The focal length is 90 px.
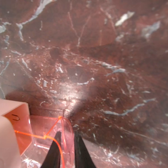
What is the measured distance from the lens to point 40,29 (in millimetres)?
81

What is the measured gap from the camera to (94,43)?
7.6 cm

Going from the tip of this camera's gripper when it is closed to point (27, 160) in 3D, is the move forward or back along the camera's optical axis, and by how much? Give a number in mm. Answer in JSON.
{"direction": "forward", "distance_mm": 45}

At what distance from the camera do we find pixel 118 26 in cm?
7.0

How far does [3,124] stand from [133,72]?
0.362 ft

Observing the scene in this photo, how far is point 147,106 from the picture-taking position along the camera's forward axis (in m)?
0.081

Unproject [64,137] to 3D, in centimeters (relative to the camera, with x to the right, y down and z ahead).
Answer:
(-2.2, 5.6, 10.5)

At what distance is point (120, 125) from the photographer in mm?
90

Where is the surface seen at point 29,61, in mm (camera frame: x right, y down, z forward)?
(-59, -22, 92)

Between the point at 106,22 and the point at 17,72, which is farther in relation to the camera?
the point at 17,72

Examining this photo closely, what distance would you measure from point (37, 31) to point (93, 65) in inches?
2.39

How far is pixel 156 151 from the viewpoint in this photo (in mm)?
89

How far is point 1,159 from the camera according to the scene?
0.065 m

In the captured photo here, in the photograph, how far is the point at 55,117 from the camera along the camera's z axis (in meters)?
0.103

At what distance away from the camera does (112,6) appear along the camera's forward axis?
6.8 cm

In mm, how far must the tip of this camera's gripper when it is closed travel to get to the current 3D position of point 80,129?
15

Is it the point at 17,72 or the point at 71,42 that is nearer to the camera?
the point at 71,42

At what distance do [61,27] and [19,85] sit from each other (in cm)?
7.9

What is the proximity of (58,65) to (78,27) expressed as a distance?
3.4 centimetres

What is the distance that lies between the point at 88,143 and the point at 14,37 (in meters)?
0.131

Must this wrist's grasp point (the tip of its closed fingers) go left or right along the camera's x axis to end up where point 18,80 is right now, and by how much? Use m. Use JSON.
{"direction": "left", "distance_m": 0.061}

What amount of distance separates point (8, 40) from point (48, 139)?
0.385 feet

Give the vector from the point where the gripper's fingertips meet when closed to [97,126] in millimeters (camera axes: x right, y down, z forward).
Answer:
(29, -11, 1)

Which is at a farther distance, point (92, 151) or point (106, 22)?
point (92, 151)

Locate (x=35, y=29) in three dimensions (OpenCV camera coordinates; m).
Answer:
(-0.046, -0.048, 0.081)
